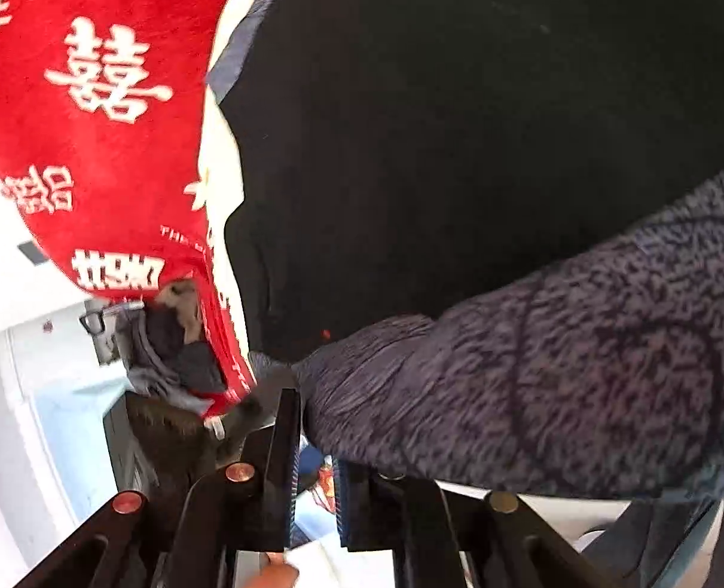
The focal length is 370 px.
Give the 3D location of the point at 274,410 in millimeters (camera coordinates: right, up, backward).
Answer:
(-38, -52, -155)

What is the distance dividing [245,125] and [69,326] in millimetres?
2668

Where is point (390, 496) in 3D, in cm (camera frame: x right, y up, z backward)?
(0.7, -4.5, -7.4)

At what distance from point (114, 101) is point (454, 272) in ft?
1.882

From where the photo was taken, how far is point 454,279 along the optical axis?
5.09 inches

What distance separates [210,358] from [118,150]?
37.16 inches

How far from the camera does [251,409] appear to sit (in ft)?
0.513

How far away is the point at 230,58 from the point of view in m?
0.281

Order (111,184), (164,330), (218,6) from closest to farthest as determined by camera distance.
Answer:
(218,6) → (111,184) → (164,330)

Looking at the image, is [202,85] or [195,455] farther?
[202,85]

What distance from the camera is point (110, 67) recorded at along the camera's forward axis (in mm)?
350

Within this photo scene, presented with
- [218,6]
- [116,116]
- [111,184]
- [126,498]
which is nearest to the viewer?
[126,498]

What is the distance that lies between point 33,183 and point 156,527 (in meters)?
0.884

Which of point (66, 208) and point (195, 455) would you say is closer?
point (195, 455)

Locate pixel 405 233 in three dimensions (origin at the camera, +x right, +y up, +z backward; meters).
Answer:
(0.018, 0.024, -0.147)

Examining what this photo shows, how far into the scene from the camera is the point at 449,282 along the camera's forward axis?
0.131 m

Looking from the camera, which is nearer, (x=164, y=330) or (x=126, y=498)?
(x=126, y=498)

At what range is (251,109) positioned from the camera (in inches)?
10.85

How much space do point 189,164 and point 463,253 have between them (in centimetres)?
66.2

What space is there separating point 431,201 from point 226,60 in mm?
289

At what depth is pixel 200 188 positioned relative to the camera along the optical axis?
2.321ft

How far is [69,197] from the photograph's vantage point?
2.080 ft

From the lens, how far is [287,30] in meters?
0.200
